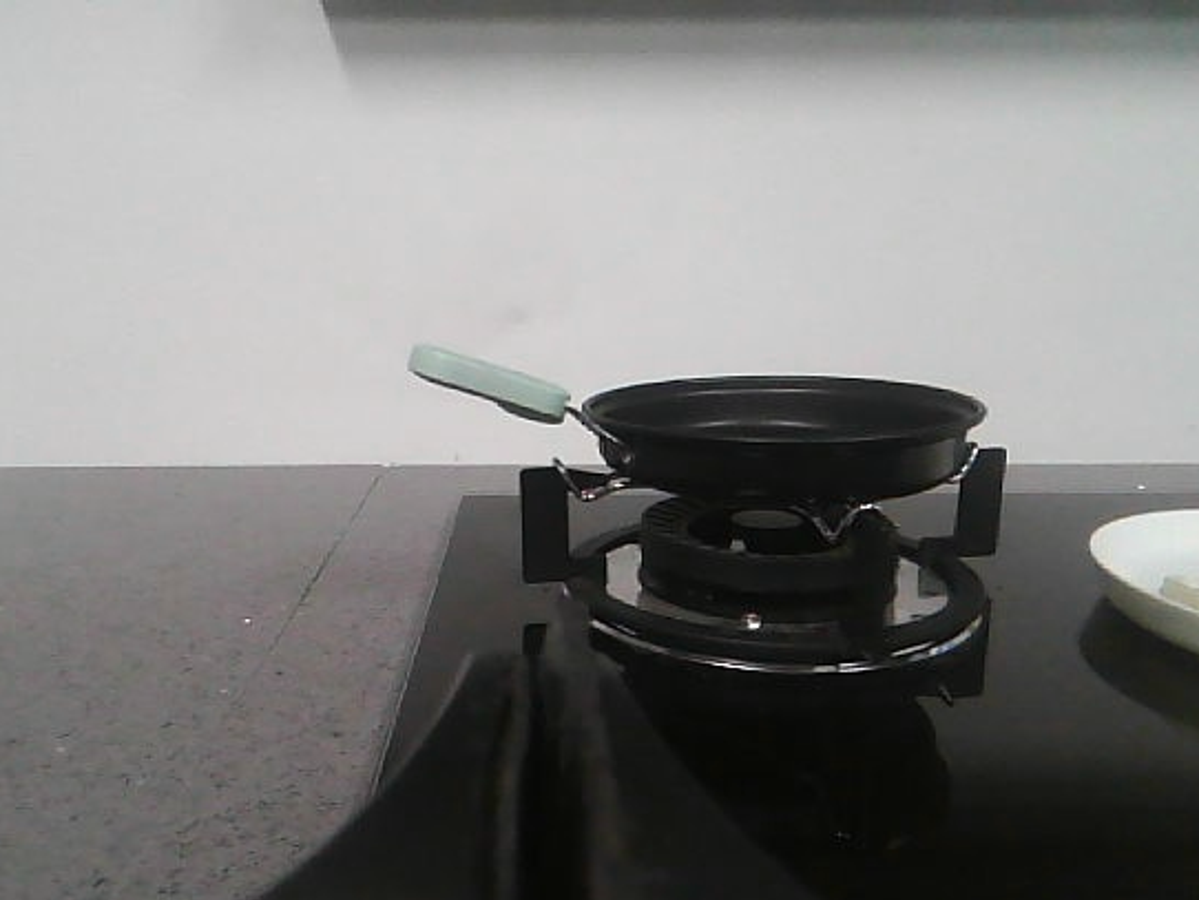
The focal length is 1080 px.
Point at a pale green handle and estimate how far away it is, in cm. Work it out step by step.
Pixel: (518, 392)
Edges: (410, 357), (565, 409)
Span in the image = √((565 - 410)² + (409 - 357)²) = 163 px
Real span ≈ 6.0 cm
Distance from the camera = focal length · real span / span in the image = 1080 · 6.0 / 163 = 39.8 cm
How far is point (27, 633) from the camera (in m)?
0.460
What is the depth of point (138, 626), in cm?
46.7
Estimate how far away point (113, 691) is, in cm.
40.4
